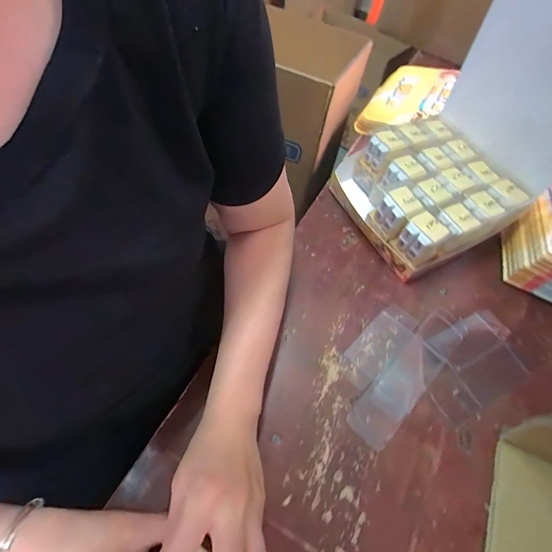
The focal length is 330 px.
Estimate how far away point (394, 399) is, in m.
0.383
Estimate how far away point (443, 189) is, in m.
0.448
